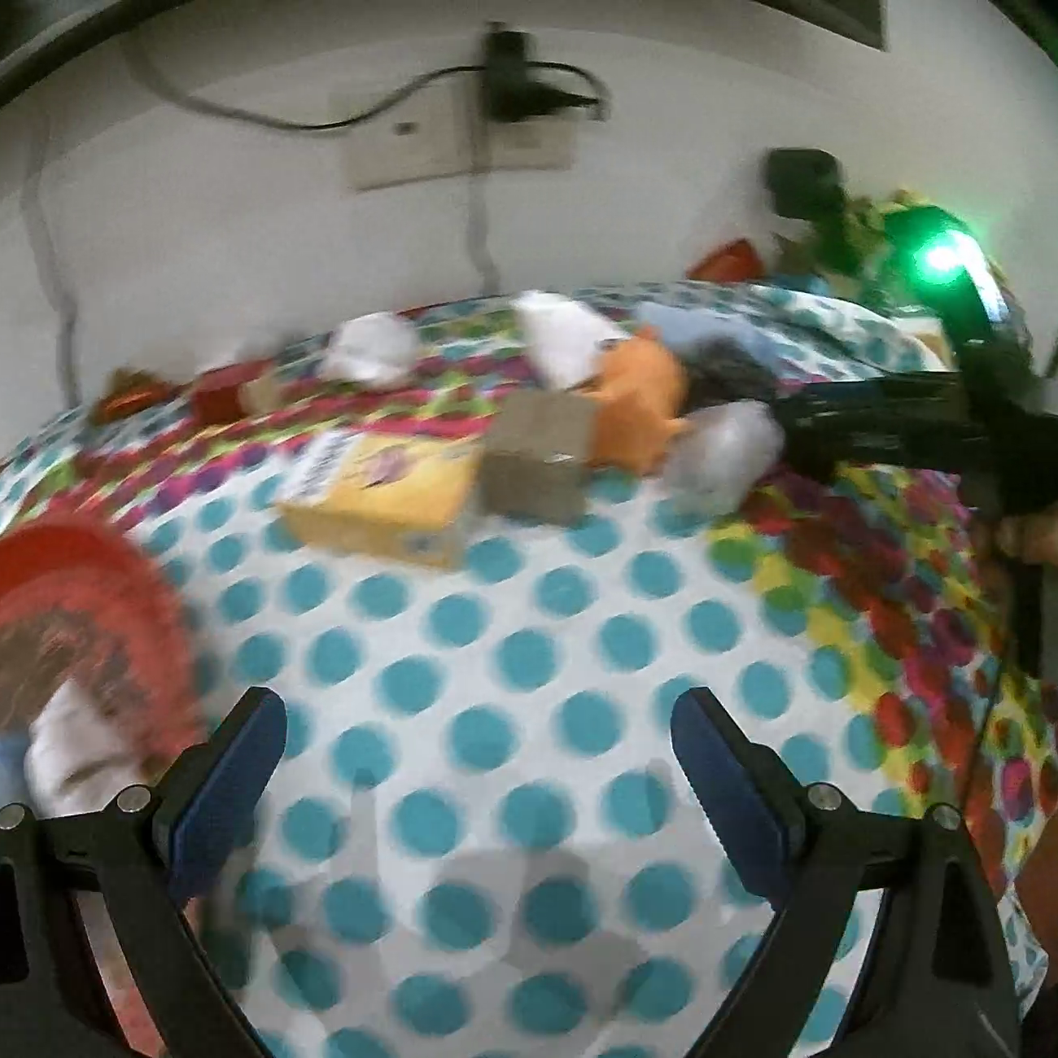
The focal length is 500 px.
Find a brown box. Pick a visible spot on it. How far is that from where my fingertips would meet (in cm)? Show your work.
Where the fingertips would meet: at (477, 681), depth ≈ 13.1 cm
Brown box: at (537, 442), depth ≈ 20.0 cm
Forward = object depth - fingertip depth = 20.0 - 13.1 = 6.9 cm
Right of the fingertips ≈ 2.4 cm
Down from the fingertips ≈ -7.9 cm
Straight-line distance = √(forward² + right² + down²) = √(6.9² + 2.4² + (-7.9)²) = 10.8 cm
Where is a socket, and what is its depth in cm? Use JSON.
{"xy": [415, 141], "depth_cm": 26.9}
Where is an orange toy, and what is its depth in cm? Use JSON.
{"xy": [636, 387], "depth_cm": 21.7}
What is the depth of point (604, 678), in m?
0.179
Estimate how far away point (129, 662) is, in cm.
19.4
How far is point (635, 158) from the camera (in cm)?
31.1
